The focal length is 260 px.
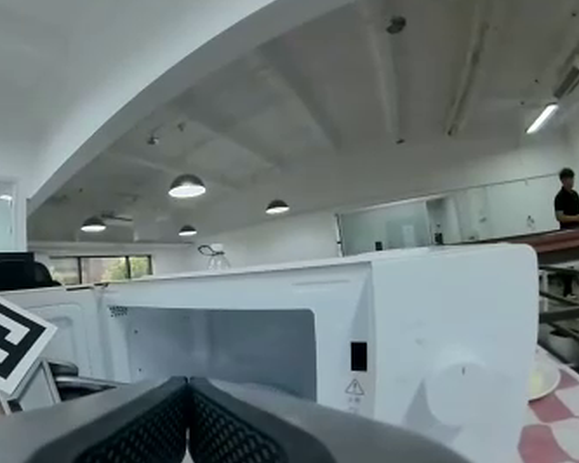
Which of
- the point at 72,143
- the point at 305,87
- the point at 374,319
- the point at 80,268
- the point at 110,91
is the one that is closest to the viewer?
the point at 374,319

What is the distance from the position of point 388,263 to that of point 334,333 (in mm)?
69

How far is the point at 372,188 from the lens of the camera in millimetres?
5836

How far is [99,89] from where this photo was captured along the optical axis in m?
1.590

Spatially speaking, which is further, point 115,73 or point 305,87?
point 305,87

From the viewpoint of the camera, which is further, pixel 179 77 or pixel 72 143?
pixel 72 143

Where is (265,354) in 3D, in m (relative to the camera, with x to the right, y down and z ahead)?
(-0.037, 0.236, 0.484)

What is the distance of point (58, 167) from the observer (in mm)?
1777

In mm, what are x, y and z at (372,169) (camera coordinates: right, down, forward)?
(1842, -1328, 5984)

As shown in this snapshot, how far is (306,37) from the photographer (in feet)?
9.214

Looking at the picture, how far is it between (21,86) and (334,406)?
4.238m

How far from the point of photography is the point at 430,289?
155mm

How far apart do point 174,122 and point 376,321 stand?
413.0cm

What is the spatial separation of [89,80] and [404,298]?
2.675 metres

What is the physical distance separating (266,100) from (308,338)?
3.983 meters

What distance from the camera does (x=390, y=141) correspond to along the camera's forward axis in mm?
5764

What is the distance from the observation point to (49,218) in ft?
12.470

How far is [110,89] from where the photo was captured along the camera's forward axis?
1.519 m

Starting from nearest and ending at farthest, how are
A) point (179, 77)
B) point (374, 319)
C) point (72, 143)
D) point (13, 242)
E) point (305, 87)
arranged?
point (374, 319) → point (179, 77) → point (72, 143) → point (13, 242) → point (305, 87)

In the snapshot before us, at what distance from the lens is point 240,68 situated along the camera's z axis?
3033mm

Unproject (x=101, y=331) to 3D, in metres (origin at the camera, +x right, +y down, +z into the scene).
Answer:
(-0.244, 0.136, 0.274)

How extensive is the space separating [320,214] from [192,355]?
5.793 meters

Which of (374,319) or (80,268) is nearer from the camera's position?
(374,319)
